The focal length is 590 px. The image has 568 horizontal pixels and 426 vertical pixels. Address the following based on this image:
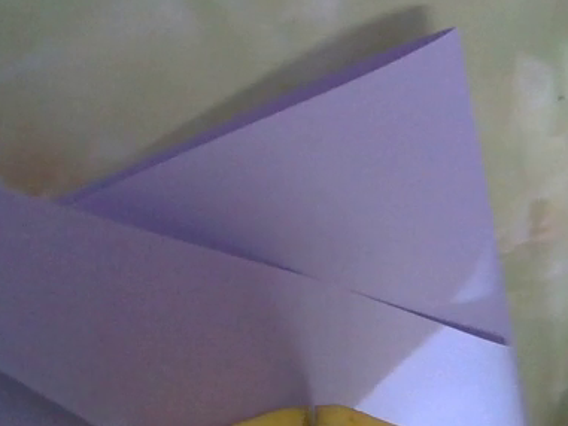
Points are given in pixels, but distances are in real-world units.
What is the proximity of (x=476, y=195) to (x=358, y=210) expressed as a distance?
0.088ft

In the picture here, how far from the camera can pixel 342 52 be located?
0.087 metres

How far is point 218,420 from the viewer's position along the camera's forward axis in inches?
3.28

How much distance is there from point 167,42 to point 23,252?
1.20 inches

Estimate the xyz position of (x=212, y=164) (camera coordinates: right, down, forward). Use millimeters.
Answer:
(-9, -6, 78)

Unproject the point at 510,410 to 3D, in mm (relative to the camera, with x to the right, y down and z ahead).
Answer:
(47, 41, 120)

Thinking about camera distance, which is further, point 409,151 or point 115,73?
point 409,151

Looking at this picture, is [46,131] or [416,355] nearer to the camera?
[46,131]

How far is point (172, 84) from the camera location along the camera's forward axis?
0.074 meters

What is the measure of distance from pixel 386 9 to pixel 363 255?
0.039m

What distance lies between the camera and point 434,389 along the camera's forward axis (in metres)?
0.106

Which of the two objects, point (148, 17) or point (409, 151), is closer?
point (148, 17)

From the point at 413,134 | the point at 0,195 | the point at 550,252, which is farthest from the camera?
the point at 550,252

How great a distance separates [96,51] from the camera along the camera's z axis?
6.9 centimetres

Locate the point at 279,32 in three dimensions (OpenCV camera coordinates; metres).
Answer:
(-0.001, -0.025, 0.081)

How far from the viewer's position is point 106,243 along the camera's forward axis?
7.2 cm

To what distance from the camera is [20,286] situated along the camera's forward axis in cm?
6.7

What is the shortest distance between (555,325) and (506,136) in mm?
48

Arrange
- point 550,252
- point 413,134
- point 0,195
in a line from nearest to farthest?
1. point 0,195
2. point 413,134
3. point 550,252

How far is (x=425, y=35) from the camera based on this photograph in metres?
0.095

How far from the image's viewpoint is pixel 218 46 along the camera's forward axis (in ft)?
0.251

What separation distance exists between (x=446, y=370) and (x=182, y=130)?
0.218 ft
